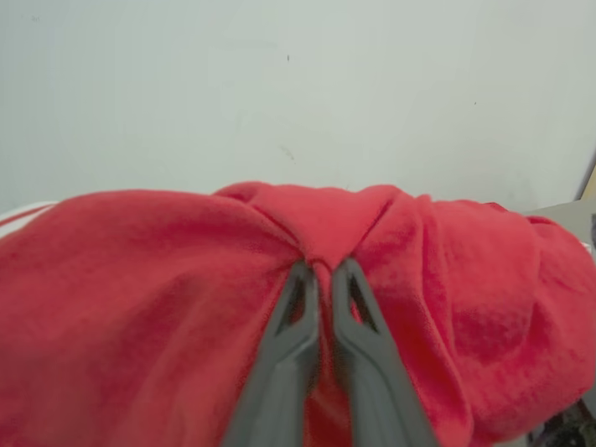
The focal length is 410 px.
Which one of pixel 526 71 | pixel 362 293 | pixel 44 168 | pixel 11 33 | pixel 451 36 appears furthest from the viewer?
pixel 526 71

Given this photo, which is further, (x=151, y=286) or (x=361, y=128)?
(x=361, y=128)

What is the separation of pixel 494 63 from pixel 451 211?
1048 mm

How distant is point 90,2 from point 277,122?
322 millimetres

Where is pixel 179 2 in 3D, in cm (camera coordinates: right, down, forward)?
(-16.2, -30.6, 57.6)

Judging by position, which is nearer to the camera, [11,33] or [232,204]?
[232,204]

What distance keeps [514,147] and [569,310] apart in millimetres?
1241

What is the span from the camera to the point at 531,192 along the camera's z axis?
1346 mm

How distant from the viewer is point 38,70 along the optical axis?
52.0cm

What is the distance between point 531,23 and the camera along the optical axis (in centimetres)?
100.4

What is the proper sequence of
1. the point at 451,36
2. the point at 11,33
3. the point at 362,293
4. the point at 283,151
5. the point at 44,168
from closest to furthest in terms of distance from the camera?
the point at 362,293
the point at 11,33
the point at 44,168
the point at 283,151
the point at 451,36

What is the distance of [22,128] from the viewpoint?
0.533 meters

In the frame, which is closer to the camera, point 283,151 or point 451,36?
point 283,151

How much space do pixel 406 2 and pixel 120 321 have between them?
846mm

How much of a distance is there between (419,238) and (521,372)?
47 mm

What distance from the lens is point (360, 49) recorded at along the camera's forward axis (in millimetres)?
767

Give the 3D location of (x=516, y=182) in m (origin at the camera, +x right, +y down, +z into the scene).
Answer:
(0.698, -0.131, 1.269)

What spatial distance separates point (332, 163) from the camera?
0.835m

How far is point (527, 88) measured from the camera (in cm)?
110.7

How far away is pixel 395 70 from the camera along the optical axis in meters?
0.832

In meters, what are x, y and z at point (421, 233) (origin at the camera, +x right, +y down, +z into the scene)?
(0.032, 0.003, 0.105)

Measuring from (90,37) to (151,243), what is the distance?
0.543 m

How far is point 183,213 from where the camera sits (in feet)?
0.355
